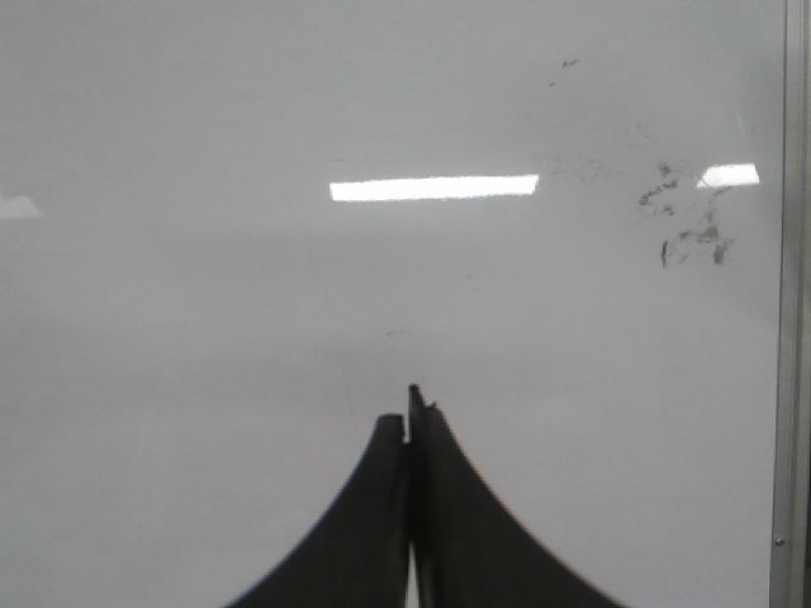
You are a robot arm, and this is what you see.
- side shift to align with the whiteboard located at (216, 322): 10.9 cm left
- the whiteboard located at (216, 322) camera distance: 35.1 cm
